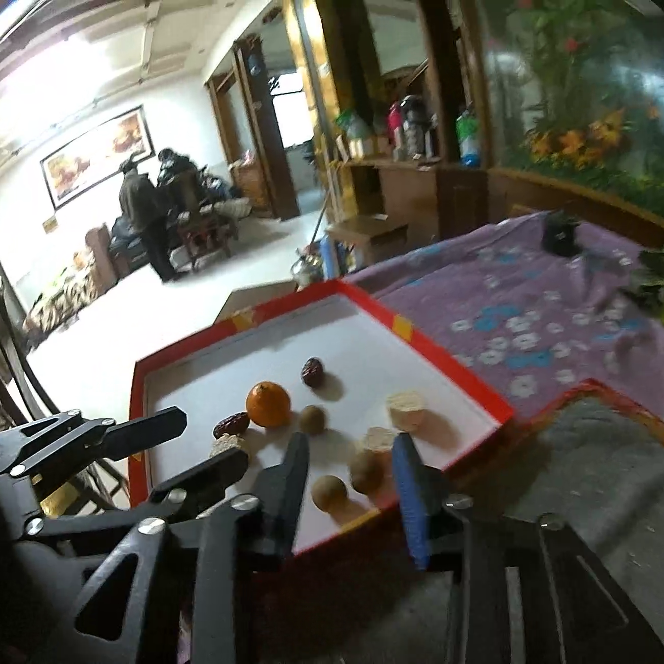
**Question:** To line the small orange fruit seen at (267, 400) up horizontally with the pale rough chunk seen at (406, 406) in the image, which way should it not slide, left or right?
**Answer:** left

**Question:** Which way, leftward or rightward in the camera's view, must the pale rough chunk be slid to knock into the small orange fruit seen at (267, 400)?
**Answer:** leftward

